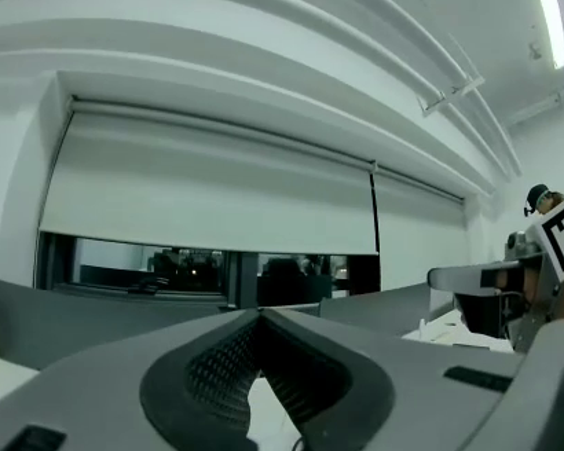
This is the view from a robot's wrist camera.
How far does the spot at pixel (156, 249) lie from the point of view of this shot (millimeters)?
Looking through the camera, the spot at pixel (156, 249) is about 841mm away.
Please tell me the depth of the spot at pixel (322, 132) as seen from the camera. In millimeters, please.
In camera coordinates, the spot at pixel (322, 132) has a depth of 1027mm.
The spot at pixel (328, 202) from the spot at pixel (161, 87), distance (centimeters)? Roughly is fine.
A string stretched from the spot at pixel (328, 202) to the spot at pixel (161, 87) would measure 99cm.
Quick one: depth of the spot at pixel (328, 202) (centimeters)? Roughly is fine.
From the viewpoint of this photo, the spot at pixel (328, 202) is 115cm away.
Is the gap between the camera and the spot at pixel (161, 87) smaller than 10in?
no
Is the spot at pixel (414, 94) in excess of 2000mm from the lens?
no
